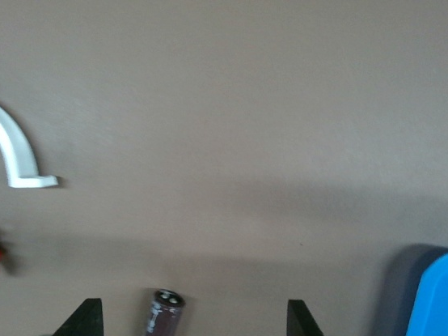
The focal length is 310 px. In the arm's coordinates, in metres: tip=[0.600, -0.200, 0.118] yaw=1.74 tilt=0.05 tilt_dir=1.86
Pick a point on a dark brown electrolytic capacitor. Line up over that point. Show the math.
Dark brown electrolytic capacitor: at (167, 304)
Spot straight below the gripper: (196, 254)
Offset right in the picture ≈ -0.024 m
Offset up in the picture ≈ -0.035 m
Picture right, in the arm's axes = (cos(yaw), sin(yaw)) = (cos(1.74), sin(1.74)) = (-0.168, 0.986)
Picture up, in the arm's axes = (-sin(yaw), cos(yaw)) = (-0.986, -0.168)
Move = offset right · picture right + offset up · picture up = -0.024 · (-0.168, 0.986) + (-0.035) · (-0.986, -0.168) = (0.039, -0.018) m
New position = tip + move = (0.600, -0.200) + (0.039, -0.018) = (0.639, -0.218) m
Distance to move = √(0.039² + (-0.018)²) = 0.043 m
Lined up before the move (within 0.02 m)? 0.043 ≥ 0.02, so no
